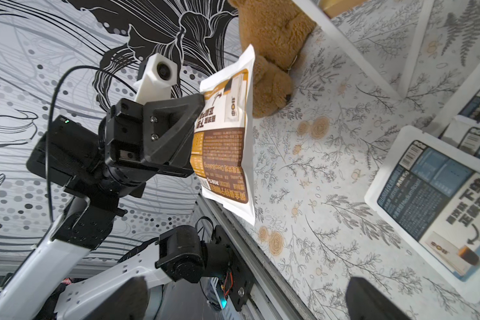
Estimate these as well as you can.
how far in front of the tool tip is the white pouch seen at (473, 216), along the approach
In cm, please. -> I'd say 8 cm.
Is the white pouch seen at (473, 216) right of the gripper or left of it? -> That's right.
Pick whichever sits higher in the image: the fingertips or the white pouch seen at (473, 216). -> In the image, the white pouch seen at (473, 216) appears higher than the fingertips.
